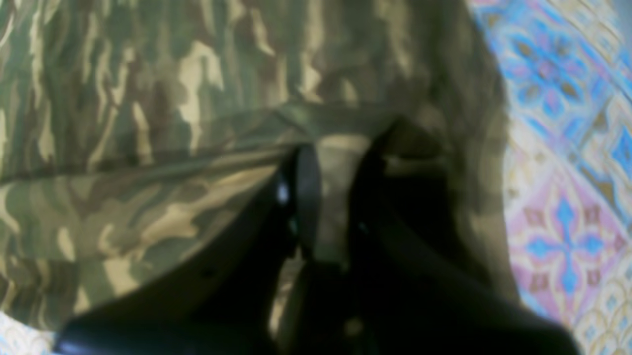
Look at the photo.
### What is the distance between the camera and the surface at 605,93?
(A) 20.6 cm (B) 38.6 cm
A

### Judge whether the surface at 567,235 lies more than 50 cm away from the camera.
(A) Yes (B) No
B

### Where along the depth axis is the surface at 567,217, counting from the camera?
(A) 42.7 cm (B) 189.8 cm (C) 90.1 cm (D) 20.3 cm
D

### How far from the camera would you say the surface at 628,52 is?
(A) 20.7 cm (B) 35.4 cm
A

